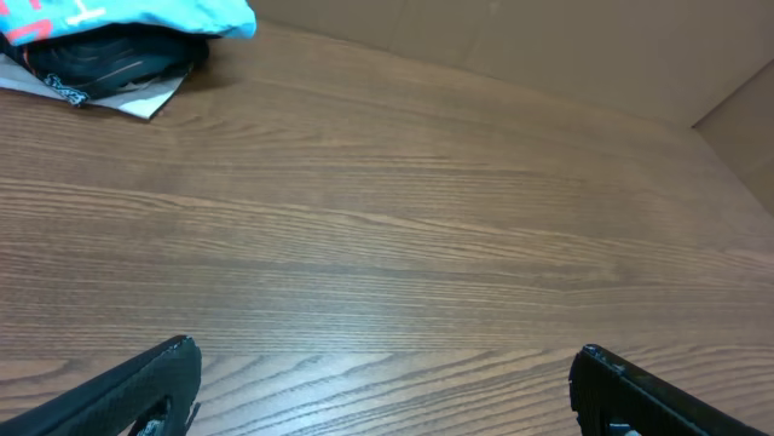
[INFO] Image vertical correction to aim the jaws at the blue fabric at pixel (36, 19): Up.
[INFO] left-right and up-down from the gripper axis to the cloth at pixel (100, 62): 27.9 centimetres left / 4.3 centimetres up.
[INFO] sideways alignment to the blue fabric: 30.4 centimetres left.
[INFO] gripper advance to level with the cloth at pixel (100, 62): 33.4 centimetres.
